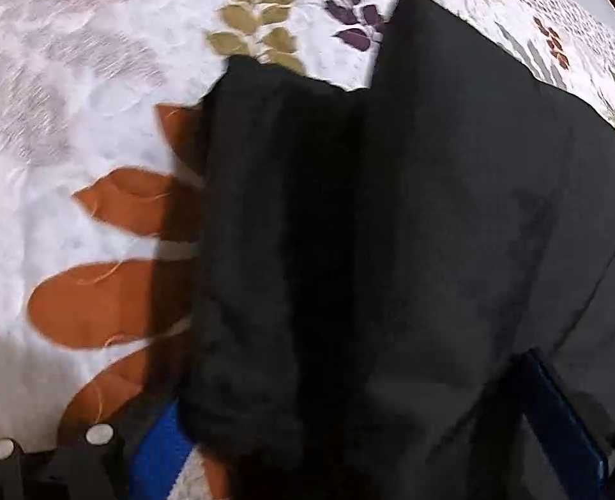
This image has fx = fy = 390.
At which pixel can you see the black pants, and how far away, in centimetres?
Answer:
(428, 247), 7.8 centimetres
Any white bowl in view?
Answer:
Nope
